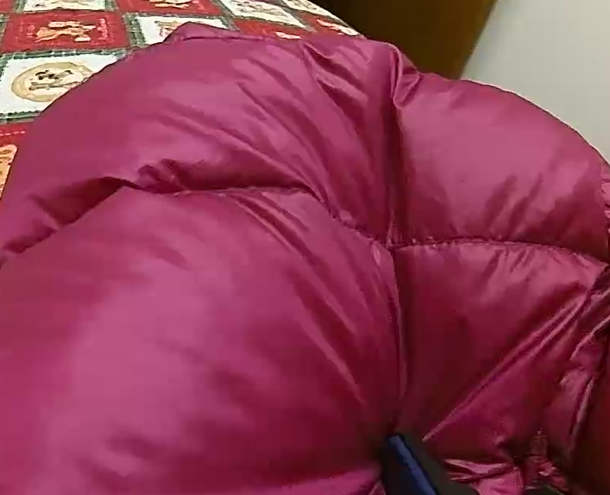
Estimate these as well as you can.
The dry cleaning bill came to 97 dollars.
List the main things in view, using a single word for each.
Jacket, fabric, wall
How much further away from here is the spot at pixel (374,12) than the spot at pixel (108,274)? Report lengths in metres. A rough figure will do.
roughly 2.25 meters
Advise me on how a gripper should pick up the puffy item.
Pinch a fold or seam gently and lift slowly, since the padded fabric is soft and slippery.
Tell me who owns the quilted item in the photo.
I can't tell who owns it from the photo.
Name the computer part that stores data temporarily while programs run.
RAM (memory)
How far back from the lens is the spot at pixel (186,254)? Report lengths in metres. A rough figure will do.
roughly 0.08 meters
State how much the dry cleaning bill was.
97 dollars
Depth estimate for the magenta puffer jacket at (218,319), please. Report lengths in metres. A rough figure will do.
roughly 0.08 meters
